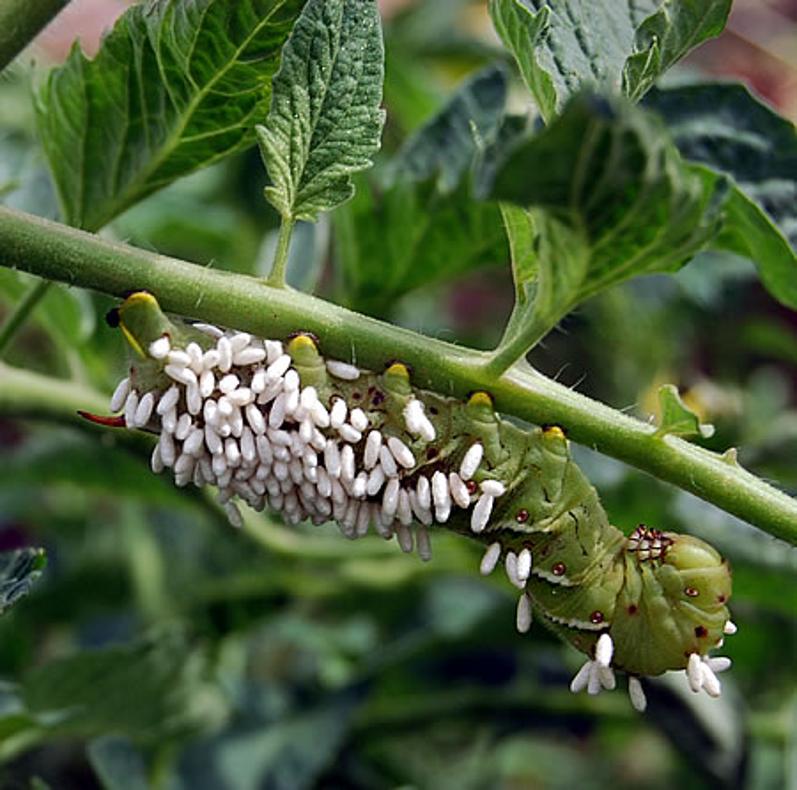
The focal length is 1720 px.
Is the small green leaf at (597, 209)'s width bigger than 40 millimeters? no
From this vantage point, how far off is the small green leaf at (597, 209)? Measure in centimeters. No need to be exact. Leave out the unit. 17
